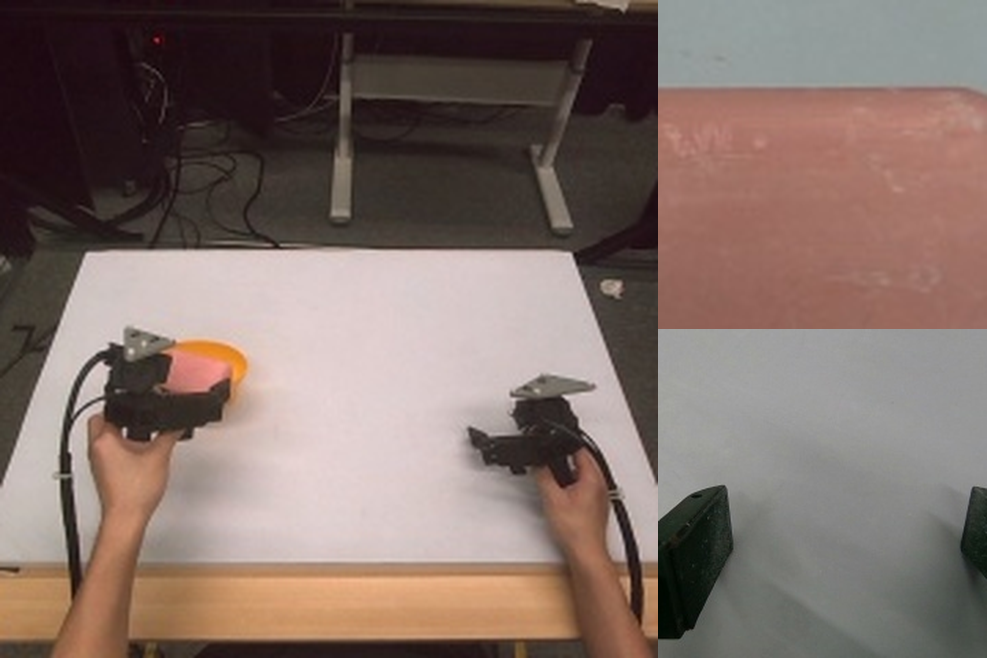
> Does the spot at (860,45) lie farther from the camera than the spot at (693,196)? Return a boolean.
true
> Depth estimate for the spot at (850,256), please.
~71 mm
> How far does the spot at (871,266) lie from the point of view of this shot?
~71 mm
> The spot at (813,173): less than 150 mm from camera? Return a boolean.
true
> So how far away from us is the spot at (884,250) in this picture?
~72 mm
> The spot at (693,196) to the spot at (884,250), how far?
~19 mm
> Q: distance between the spot at (871,266) and the spot at (860,45)?
~262 mm
